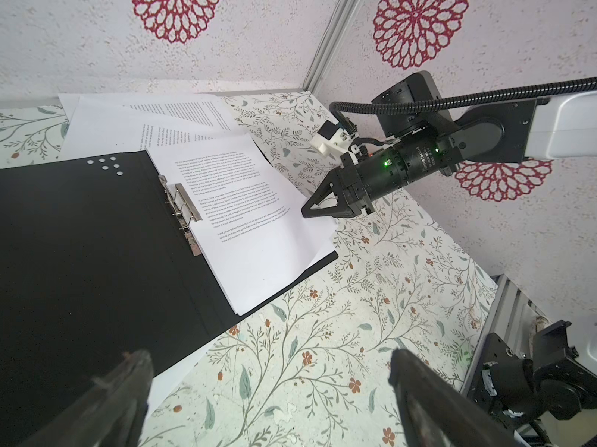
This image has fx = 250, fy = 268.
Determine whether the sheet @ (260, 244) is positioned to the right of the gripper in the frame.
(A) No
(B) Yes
(A)
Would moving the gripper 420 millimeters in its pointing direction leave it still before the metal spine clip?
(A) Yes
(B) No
(B)
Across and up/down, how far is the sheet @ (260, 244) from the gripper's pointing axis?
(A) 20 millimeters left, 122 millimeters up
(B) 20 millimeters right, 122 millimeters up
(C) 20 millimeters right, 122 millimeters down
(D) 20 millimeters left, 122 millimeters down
(D)
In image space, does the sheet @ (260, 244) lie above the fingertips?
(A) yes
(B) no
(A)
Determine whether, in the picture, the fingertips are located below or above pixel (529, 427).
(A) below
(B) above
(B)
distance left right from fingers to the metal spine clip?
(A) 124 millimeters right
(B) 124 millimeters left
(B)
